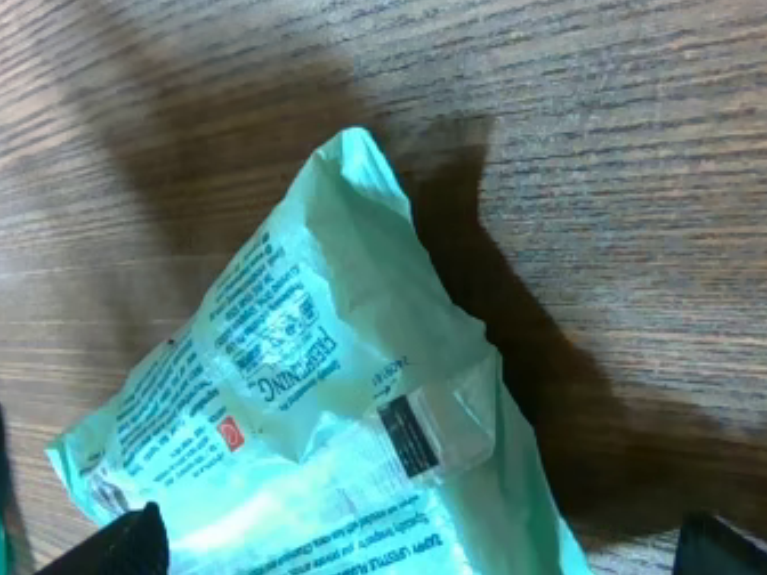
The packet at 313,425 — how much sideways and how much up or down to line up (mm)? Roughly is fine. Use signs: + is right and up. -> -16, +5
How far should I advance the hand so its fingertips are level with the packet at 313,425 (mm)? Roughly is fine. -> 20
